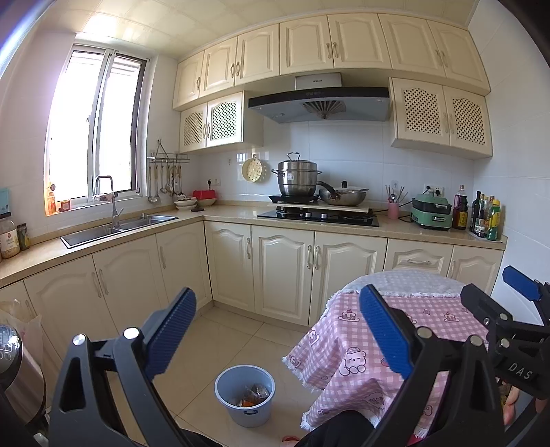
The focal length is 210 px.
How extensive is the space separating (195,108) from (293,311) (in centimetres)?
181.6

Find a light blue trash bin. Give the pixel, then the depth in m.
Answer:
[245, 395], 0.826 m

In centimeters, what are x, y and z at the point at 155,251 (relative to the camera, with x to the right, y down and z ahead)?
(-73.7, 13.3, 113.7)

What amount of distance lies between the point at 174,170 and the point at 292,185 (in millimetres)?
1246

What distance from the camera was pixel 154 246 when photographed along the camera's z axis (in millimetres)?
1130

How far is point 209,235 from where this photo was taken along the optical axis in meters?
1.480

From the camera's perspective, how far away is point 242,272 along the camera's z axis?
1439 mm

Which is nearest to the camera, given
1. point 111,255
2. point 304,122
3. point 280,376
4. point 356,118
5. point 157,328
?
point 157,328

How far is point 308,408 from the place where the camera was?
0.822m

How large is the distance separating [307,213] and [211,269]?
85.2 cm

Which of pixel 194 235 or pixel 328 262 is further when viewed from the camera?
pixel 194 235

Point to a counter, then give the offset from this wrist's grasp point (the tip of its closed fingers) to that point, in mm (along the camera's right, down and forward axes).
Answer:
[395,228], offset (640, -43, 880)

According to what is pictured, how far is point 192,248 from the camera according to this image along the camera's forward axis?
4.721ft

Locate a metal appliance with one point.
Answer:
(14, 375)

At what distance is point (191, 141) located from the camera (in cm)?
165.1

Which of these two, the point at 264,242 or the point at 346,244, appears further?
the point at 264,242

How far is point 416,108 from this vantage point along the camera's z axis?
87.2cm

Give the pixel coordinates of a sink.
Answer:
(117,226)

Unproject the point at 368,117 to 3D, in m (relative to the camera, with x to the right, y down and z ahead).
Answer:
(0.646, -0.789, 1.240)

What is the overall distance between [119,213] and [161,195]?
21.63 inches

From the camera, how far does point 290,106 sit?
45.23 inches
